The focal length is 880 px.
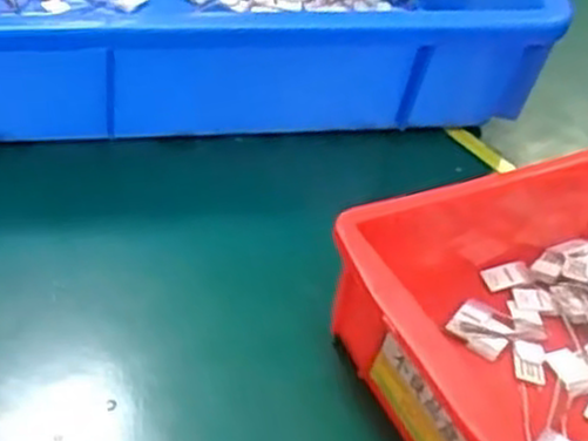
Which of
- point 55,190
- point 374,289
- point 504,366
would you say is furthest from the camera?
point 55,190

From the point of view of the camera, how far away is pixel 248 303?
380 millimetres

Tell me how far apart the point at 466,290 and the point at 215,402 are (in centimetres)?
12.5

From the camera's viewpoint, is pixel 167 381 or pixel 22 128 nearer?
pixel 167 381

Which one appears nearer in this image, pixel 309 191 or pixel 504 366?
pixel 504 366

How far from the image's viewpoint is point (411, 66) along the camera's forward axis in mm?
428

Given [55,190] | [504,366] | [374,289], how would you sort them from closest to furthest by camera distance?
[374,289] → [504,366] → [55,190]

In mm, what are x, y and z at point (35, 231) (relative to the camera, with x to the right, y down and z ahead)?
(-117, 5, 389)

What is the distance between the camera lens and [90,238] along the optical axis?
390 millimetres

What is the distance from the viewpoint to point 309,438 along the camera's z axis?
1.128 ft

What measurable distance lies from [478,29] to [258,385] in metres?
0.191

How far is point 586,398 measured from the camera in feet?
1.184

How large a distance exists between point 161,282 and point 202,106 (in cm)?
9.5

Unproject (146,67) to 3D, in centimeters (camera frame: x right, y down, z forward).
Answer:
(-6.7, -6.9, 39.0)

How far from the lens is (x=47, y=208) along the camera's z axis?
0.399 metres

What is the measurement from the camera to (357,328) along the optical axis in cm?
34.8

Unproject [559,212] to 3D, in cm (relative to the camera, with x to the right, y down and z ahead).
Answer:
(11.8, -0.4, 41.8)

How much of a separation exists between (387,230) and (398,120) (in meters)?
0.127

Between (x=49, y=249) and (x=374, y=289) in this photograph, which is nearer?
(x=374, y=289)

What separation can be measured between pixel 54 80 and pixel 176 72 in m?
0.055

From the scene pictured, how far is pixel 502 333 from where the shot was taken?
379 mm

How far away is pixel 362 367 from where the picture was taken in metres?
0.353

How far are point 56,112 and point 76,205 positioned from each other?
46 millimetres
